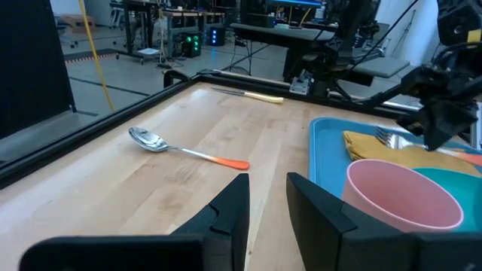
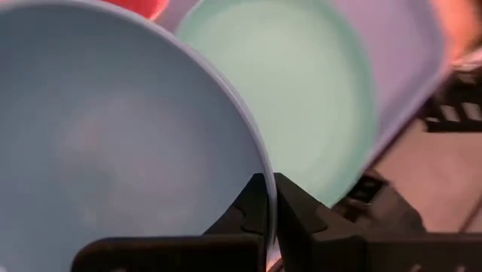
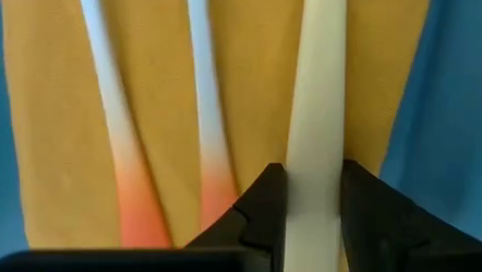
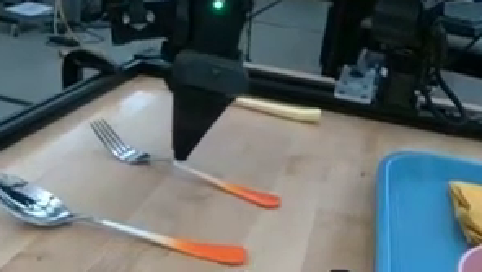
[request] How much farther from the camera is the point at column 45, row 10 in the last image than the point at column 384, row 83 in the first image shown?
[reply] 288.7 cm
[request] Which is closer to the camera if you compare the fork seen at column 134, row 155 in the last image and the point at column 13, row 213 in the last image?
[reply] the point at column 13, row 213 in the last image
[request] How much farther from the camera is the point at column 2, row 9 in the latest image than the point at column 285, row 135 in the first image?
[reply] 334.7 cm
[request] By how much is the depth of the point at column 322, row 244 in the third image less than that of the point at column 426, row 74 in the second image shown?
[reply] 26.3 cm
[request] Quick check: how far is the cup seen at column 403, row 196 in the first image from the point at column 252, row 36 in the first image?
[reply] 119.7 cm
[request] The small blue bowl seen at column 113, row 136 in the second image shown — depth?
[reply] 12.5 cm
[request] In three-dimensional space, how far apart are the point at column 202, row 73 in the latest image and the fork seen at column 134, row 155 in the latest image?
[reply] 16.6 cm
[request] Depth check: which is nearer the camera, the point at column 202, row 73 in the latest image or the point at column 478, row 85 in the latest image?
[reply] the point at column 202, row 73 in the latest image
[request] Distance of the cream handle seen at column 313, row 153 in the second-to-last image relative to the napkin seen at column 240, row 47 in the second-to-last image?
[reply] 3.5 cm
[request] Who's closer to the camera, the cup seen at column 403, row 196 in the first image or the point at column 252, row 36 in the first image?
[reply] the cup seen at column 403, row 196 in the first image
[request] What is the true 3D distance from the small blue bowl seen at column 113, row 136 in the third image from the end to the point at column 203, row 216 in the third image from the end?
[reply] 6.2 cm
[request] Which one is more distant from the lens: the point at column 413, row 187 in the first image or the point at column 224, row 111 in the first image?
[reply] the point at column 224, row 111 in the first image
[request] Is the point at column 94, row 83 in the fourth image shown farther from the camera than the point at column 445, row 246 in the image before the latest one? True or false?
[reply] true
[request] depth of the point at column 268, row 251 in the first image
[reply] 25.6 cm
